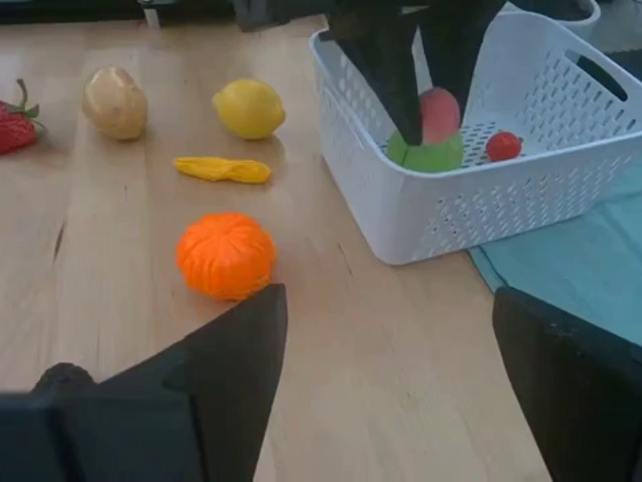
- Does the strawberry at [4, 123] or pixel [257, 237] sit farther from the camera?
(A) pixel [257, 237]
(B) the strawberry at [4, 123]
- B
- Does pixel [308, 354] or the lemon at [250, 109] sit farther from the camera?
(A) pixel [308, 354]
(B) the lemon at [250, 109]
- B
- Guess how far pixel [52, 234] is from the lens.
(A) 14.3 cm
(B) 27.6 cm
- B
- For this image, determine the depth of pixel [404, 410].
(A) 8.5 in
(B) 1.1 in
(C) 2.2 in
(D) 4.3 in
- A
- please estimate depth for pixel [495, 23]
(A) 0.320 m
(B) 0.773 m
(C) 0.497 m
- A
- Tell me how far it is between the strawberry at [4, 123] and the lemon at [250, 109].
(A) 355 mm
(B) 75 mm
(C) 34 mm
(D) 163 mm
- D
